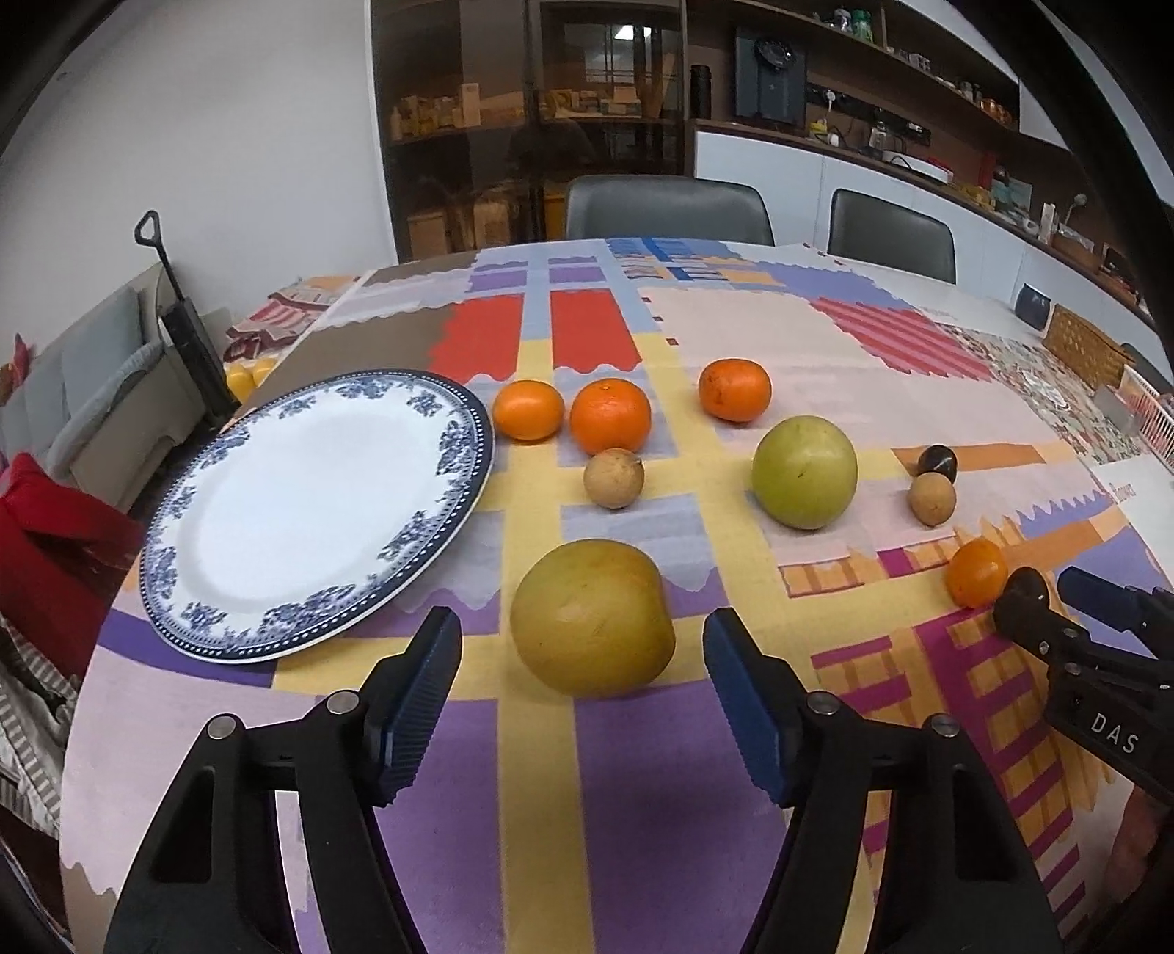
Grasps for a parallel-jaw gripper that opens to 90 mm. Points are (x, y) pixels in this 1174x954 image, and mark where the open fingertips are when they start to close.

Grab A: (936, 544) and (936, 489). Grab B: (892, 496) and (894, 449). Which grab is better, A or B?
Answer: A

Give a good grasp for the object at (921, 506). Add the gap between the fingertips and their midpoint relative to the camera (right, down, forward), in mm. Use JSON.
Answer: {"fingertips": [[889, 500], [963, 520]], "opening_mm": 50, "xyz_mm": [176, 6, 180]}

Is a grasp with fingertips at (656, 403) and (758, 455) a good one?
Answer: No

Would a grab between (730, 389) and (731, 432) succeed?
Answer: Yes

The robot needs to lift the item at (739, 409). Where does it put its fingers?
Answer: [[683, 386], [780, 434]]

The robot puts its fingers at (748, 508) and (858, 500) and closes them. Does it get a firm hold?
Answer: Yes

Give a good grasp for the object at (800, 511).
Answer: [[718, 500], [873, 495]]

